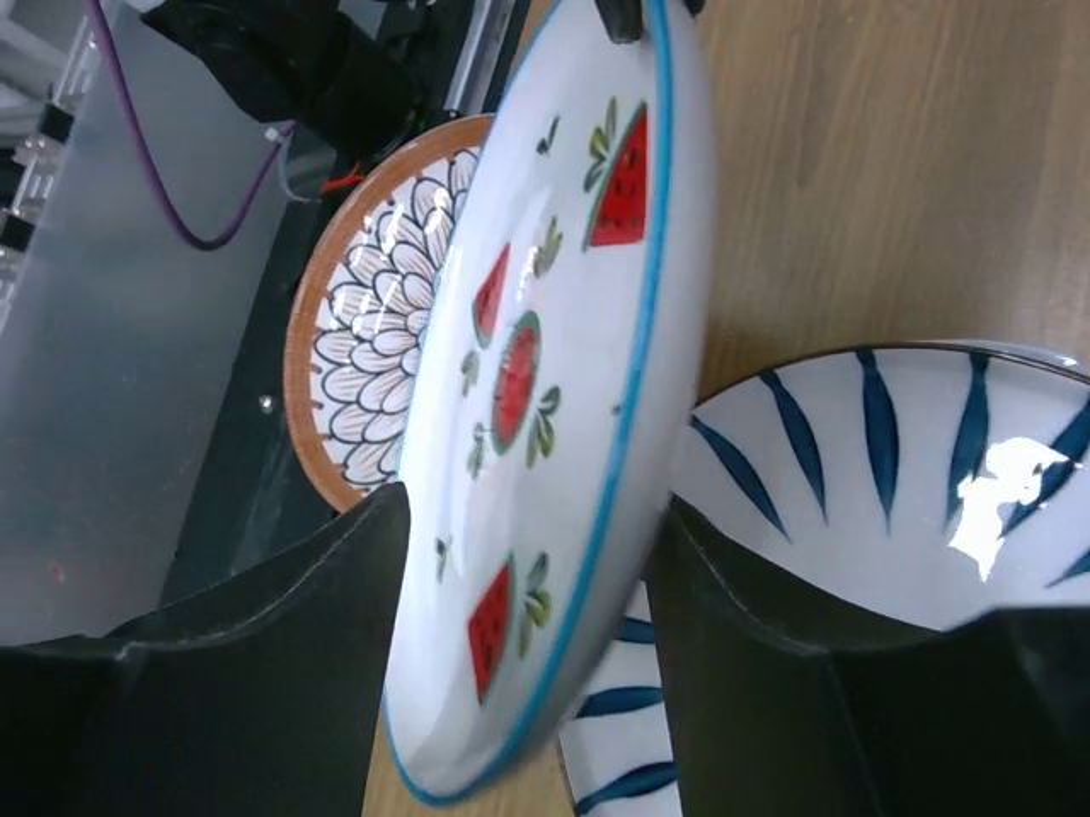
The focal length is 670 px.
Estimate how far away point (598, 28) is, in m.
0.173
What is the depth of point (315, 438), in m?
0.343
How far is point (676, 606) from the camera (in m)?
0.103
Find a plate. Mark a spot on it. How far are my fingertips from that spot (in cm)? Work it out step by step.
Where the fingertips would meet: pixel (522, 500), depth ≈ 14.9 cm
Plate: pixel (361, 310), depth ≈ 36.9 cm
Forward = object depth − fingertip depth = 36.9 − 14.9 = 22.0 cm
Right of the fingertips ≈ -9.8 cm
Down from the fingertips ≈ -7.6 cm
Straight-line distance = √(forward² + right² + down²) = √(22.0² + (-9.8)² + (-7.6)²) = 25.3 cm
